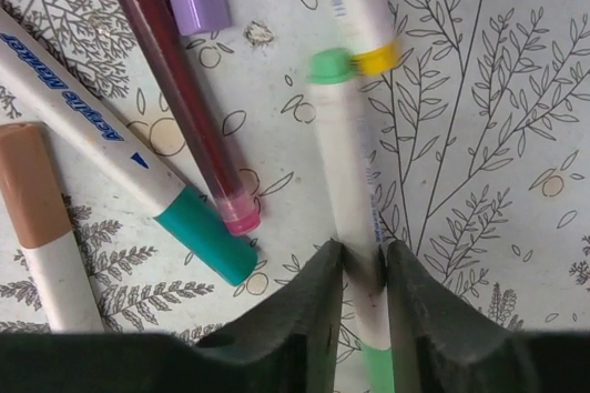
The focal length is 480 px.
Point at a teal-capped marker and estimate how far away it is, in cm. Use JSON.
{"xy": [336, 99], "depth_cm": 12.3}
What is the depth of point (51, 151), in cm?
12.5
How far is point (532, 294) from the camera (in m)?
0.170
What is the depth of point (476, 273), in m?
0.163
